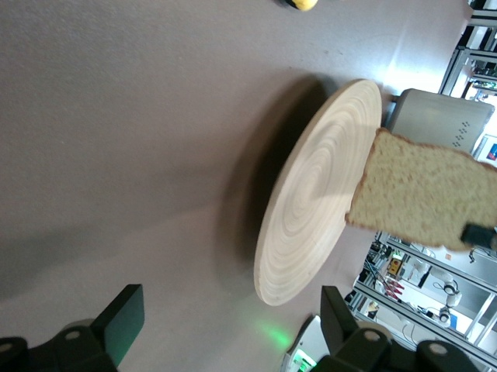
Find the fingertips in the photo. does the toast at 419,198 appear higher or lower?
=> higher
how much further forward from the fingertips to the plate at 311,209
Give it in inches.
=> 10.7 inches
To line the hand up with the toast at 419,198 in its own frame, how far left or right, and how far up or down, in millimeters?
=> right by 172 millimeters, then up by 43 millimeters
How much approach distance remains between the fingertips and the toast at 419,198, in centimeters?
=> 12.7 centimeters
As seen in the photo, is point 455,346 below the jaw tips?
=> yes
